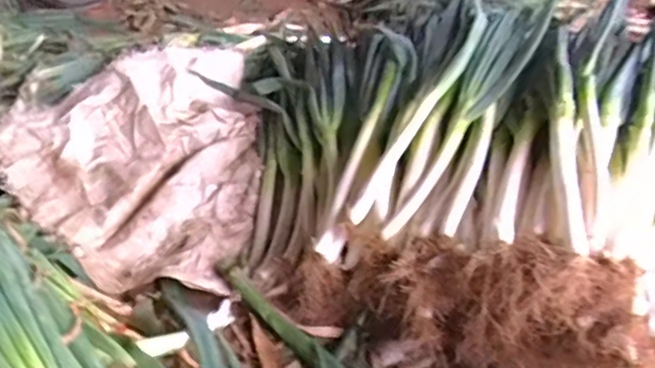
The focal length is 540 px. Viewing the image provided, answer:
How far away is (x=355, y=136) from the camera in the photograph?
3.729 feet

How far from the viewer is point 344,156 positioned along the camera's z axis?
111.6 cm

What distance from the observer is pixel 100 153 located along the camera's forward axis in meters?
1.235

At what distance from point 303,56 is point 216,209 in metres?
0.556

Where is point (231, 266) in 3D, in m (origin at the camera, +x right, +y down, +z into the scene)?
(-0.175, 0.150, 0.987)

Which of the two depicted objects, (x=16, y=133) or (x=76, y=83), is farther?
(x=76, y=83)

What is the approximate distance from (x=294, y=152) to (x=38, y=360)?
737 mm

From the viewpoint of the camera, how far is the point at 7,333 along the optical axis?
0.588 meters

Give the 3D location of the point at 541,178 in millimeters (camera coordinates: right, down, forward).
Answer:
(340, -9, 869)

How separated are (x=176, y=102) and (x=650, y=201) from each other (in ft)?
3.347

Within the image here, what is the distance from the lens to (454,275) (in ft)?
2.673

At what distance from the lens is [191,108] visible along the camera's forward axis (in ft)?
4.391

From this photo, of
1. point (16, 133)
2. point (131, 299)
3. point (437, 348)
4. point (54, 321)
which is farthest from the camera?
point (16, 133)

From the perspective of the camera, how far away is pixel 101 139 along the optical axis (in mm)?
1244

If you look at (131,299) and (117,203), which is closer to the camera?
(131,299)

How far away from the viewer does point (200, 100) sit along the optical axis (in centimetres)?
138.3

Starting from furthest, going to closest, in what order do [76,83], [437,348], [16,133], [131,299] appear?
[76,83], [16,133], [131,299], [437,348]

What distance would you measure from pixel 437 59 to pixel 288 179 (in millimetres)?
418

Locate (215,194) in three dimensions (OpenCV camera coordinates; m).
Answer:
(-0.245, 0.024, 1.186)

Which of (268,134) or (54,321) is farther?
(268,134)

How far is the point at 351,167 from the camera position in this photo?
1.064 m

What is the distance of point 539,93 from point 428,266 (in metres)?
0.445

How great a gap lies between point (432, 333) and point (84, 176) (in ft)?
2.609
